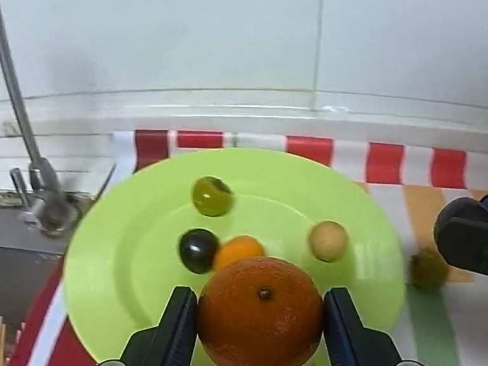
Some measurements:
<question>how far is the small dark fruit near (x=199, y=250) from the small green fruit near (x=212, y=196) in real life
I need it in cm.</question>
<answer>Around 5.1 centimetres, point to point.</answer>
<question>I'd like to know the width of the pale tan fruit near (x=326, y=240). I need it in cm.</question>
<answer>roughly 2.8 centimetres</answer>
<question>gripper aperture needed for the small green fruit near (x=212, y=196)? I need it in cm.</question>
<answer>roughly 3.0 centimetres</answer>
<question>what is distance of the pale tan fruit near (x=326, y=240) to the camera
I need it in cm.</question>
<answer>Maybe 24.9 centimetres.</answer>
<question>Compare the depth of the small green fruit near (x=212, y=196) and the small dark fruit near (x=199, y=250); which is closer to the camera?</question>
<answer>The small dark fruit, by the look of it.</answer>
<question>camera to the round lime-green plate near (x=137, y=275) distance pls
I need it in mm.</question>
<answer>Depth: 245 millimetres.</answer>
